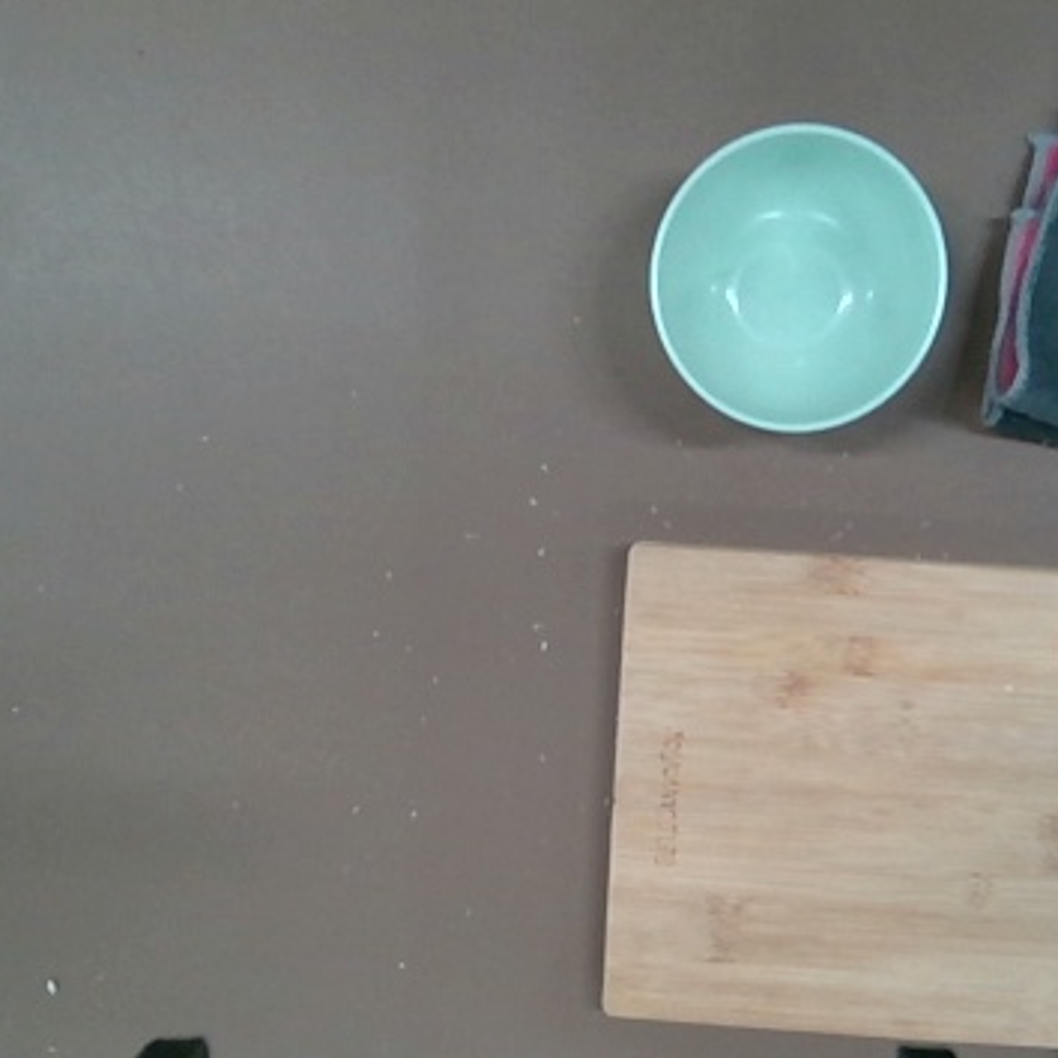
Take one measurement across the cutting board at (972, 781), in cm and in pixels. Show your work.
Actual span ≈ 23.6 cm
Opposite edges: (955, 1041), (986, 570)
Apparent span = √((986 − 955)² + (1041 − 570)²) = 472 px
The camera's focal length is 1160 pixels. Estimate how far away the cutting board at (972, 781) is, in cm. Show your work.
Distance from the camera = focal length × actual span ÷ apparent span = 1160 × 23.6 ÷ 472 = 58.0 cm
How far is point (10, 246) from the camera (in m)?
0.530
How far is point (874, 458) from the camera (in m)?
0.533
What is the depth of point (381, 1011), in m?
0.602
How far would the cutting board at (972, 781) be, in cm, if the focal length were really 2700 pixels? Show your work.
Distance from the camera = focal length × actual span ÷ apparent span = 2700 × 23.6 ÷ 472 = 135.0 cm
